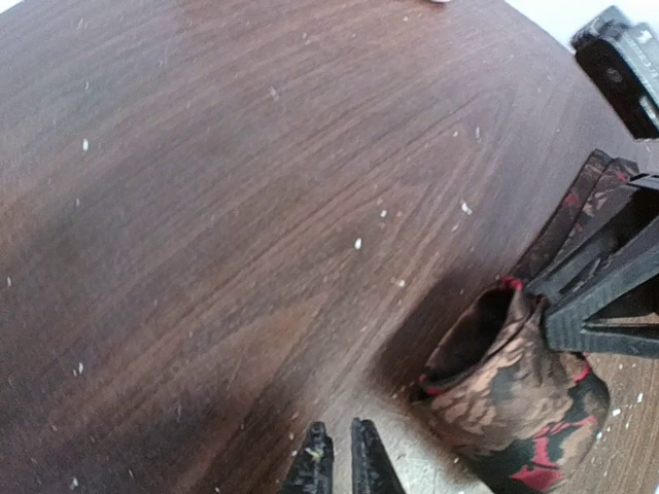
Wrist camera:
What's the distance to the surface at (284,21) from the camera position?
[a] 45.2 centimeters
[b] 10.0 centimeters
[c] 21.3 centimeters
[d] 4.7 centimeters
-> [c] 21.3 centimeters
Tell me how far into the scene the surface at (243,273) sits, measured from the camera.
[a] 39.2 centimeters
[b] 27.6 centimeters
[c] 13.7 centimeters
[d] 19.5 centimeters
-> [c] 13.7 centimeters
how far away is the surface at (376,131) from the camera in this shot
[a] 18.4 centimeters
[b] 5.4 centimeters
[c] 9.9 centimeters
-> [a] 18.4 centimeters
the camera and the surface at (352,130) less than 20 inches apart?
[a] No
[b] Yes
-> [b] Yes
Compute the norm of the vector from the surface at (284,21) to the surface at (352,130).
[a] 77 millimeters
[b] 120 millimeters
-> [b] 120 millimeters
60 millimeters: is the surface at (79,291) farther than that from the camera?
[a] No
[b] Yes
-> [b] Yes
